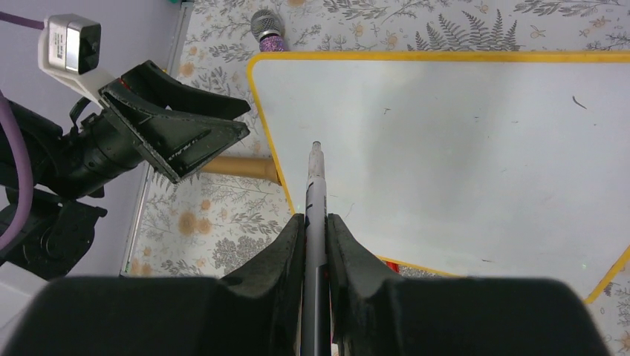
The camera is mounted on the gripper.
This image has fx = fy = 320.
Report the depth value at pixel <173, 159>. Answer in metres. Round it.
0.30 metres
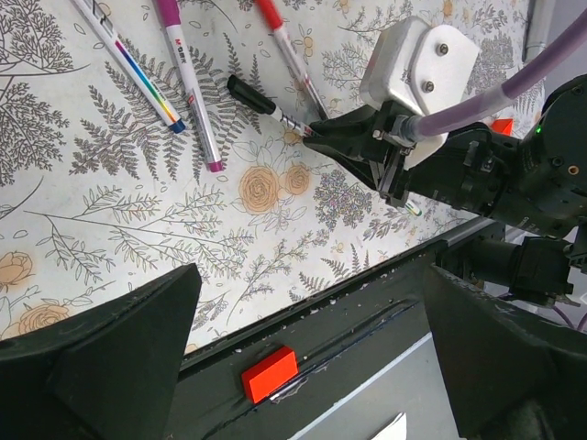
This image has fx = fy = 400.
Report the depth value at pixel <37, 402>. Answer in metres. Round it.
0.07 metres
